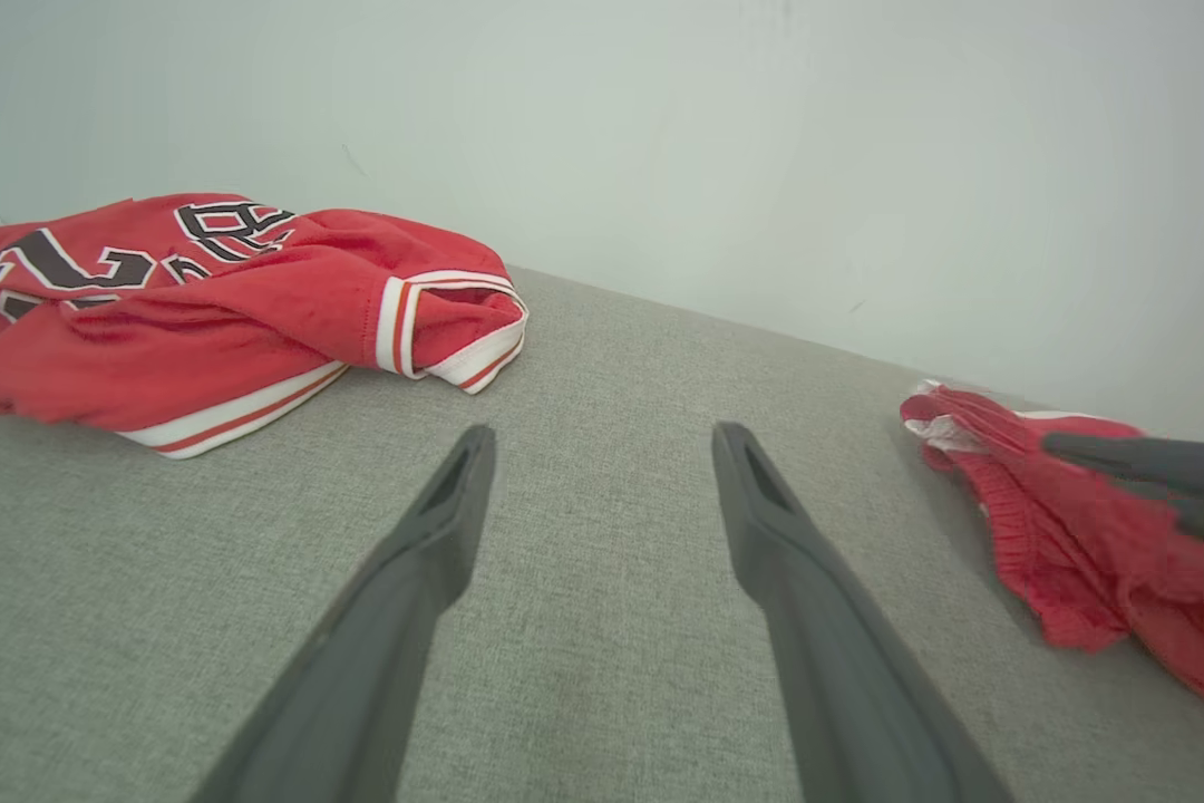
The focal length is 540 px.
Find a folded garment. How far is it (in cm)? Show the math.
Location: (1064, 557)
Endpoints: (1044, 633), (1176, 516)
Size in the image = sqrt((1176 - 1044)**2 + (633 - 516)**2) = 176 px
Real size ~ 7.0 cm
Depth = focal length * real size / size in the image = 540 * 7.0 / 176 = 21.5 cm
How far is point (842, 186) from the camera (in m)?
0.561
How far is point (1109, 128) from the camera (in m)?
0.513
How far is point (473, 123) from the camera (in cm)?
55.7
